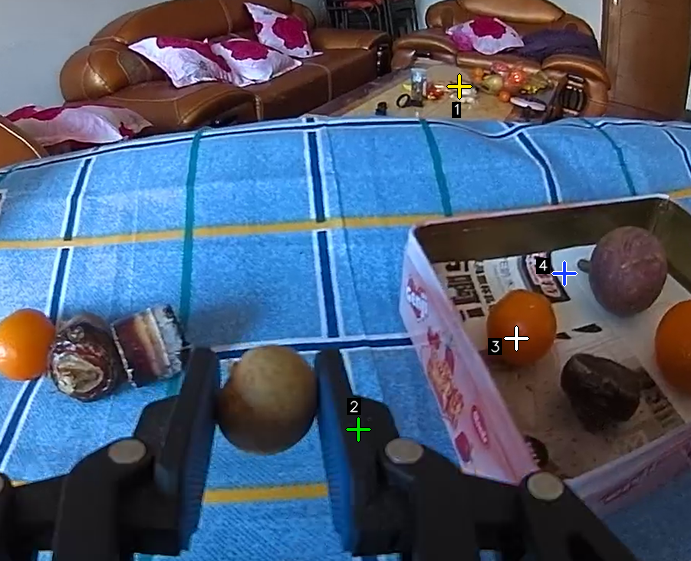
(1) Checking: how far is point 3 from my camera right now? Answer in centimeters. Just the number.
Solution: 20.5
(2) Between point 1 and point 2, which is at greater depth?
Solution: point 1
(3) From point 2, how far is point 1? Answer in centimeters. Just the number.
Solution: 195.2
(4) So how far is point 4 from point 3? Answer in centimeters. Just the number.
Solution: 9.2
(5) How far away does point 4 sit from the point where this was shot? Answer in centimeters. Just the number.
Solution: 27.1
